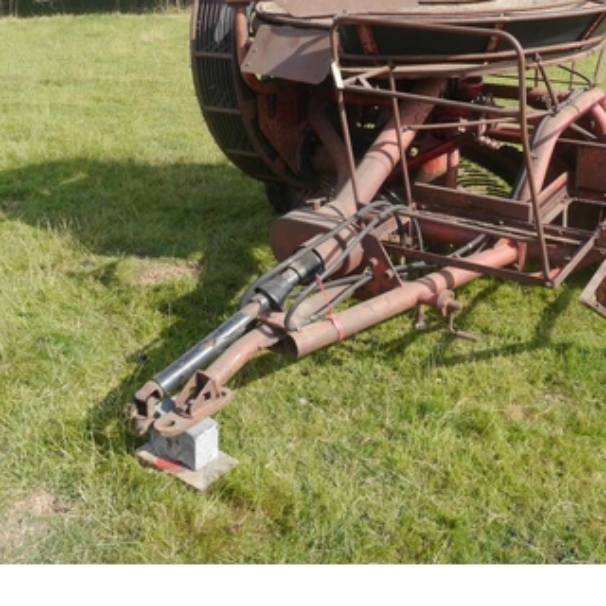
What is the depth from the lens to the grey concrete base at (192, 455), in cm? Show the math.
Edge pixels: (138, 459), (235, 459)
Actual size parallel to the image plane: about 35.3 cm
Size in the image = 235 - 138 = 97 px
Focal length: about 900 px
Distance from the camera = focal length * actual size / size in the image = 900 * 35.3 / 97 = 327.5 cm
